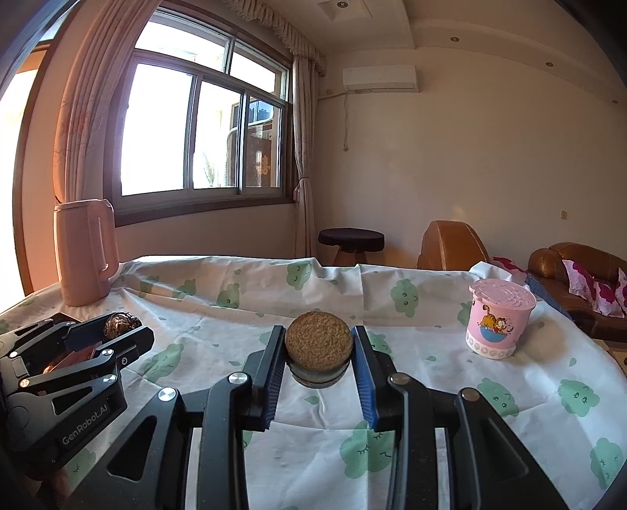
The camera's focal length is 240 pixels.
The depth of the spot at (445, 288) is 0.36 m.
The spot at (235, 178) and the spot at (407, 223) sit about 1.66 m from each other.
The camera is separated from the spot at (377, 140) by 2.15 m.
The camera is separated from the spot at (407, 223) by 2.25 m.
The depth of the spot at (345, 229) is 2.32 m.
